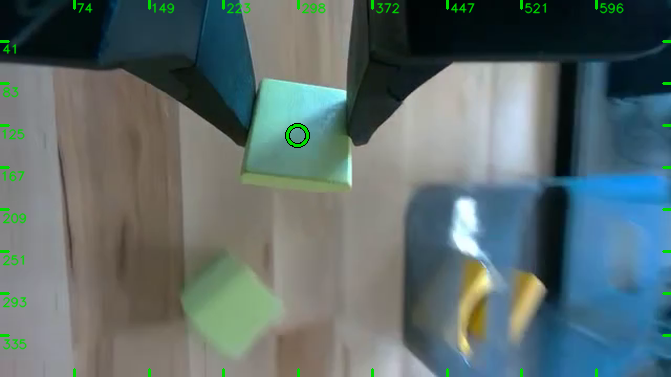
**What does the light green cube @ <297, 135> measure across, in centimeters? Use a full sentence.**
The estimated width of the light green cube @ <297, 135> is 2.8 cm.

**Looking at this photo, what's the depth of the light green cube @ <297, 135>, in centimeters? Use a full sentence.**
Looking through the camera, the light green cube @ <297, 135> is about 9.3 cm away.

